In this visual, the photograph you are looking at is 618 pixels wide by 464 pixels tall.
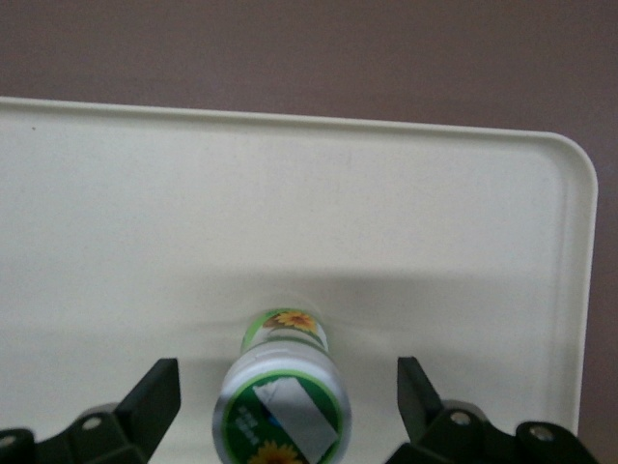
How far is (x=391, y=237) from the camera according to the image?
8.92 inches

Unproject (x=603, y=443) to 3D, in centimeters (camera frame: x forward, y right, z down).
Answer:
(24.4, 19.1, 13.9)

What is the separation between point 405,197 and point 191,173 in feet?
0.419

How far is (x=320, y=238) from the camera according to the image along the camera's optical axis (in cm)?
22.4

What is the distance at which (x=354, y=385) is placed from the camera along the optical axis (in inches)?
9.03

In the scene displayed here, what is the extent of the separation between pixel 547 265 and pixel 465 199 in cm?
6.8

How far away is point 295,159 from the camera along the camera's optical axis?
221mm

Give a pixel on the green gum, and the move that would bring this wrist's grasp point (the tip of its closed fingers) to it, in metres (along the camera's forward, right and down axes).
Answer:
(282, 396), offset (-0.015, -0.002, 0.009)

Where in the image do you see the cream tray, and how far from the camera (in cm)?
(146, 193), 21.6 cm

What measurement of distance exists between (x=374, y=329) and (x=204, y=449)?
5.00 inches

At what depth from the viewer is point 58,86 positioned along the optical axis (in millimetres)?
212

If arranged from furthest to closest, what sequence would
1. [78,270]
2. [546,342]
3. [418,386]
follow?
[546,342], [78,270], [418,386]

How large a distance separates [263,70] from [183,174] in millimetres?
77

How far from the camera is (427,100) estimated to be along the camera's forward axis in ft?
0.740

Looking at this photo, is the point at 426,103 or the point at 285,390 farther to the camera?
the point at 426,103

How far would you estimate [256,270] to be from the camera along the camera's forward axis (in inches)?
8.75

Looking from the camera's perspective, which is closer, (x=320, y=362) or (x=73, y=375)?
(x=320, y=362)

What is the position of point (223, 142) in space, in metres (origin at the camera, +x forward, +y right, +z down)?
(0.218, -0.053, -0.053)

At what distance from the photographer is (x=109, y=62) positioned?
21.3 centimetres
